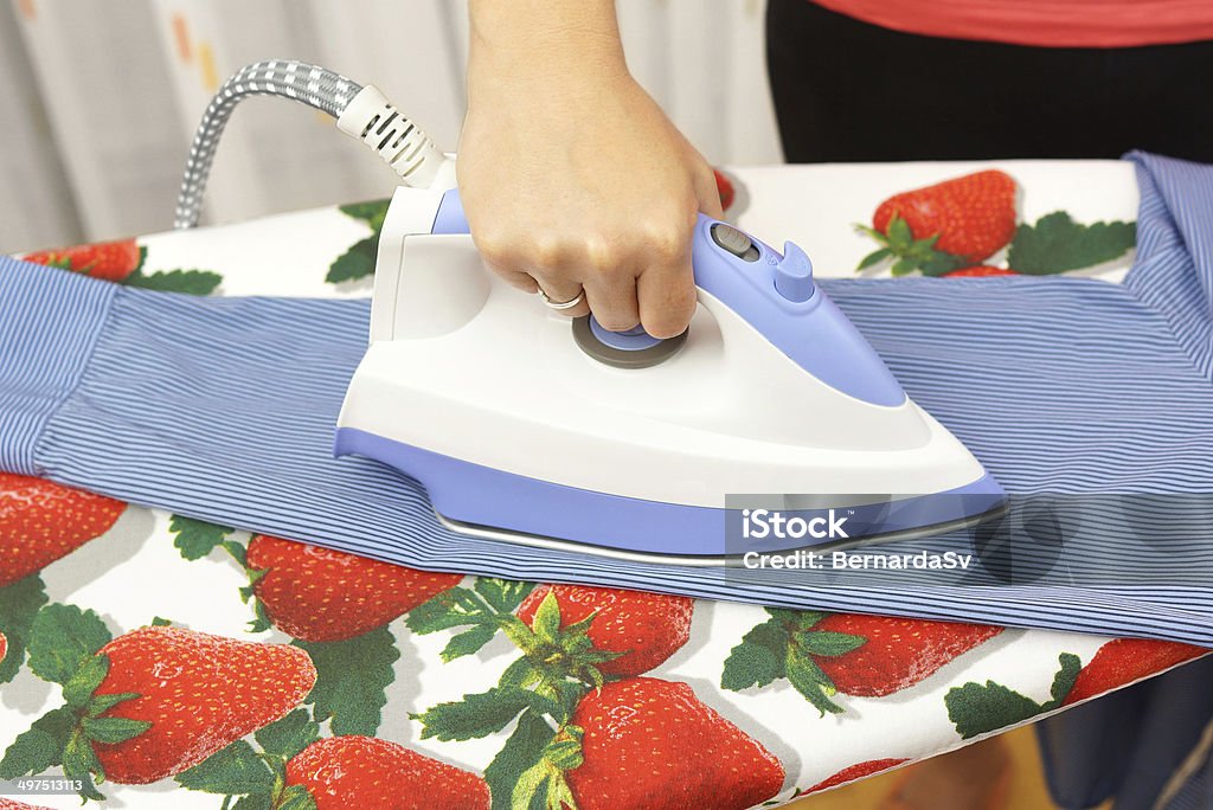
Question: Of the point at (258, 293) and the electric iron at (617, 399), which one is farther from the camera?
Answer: point at (258, 293)

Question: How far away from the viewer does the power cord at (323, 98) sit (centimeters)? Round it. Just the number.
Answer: 66

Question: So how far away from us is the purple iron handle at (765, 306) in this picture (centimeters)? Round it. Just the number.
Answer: 63

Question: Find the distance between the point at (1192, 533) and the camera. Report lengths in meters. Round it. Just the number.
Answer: 0.65

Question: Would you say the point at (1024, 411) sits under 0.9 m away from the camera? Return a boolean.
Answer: True

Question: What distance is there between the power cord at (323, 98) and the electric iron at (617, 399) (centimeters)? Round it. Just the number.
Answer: 18

